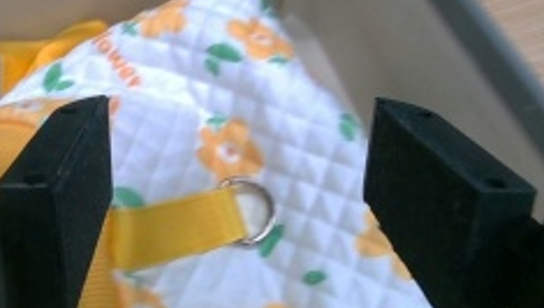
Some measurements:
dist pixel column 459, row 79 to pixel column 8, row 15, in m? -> about 0.177 m
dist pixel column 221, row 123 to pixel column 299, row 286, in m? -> about 0.066 m
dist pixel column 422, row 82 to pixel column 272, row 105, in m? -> about 0.054 m
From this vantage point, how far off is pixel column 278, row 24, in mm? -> about 220 mm
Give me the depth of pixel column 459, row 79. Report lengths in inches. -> about 6.7 in
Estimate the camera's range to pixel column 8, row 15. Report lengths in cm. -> about 19.5 cm
